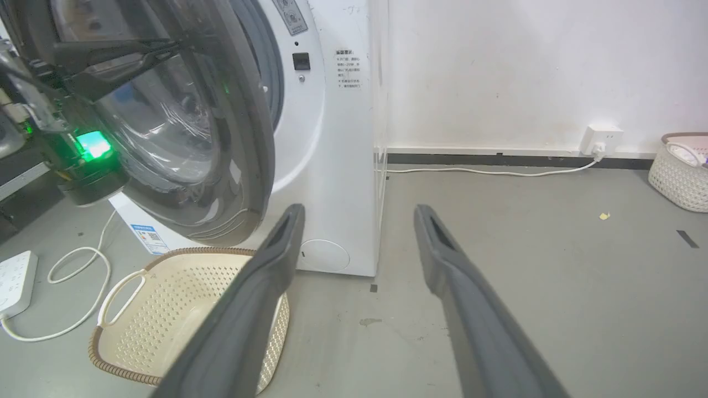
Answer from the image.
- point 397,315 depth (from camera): 0.62 meters
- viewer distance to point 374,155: 0.46 meters
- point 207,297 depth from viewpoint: 0.65 meters
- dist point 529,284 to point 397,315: 0.33 meters
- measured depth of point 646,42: 0.70 meters
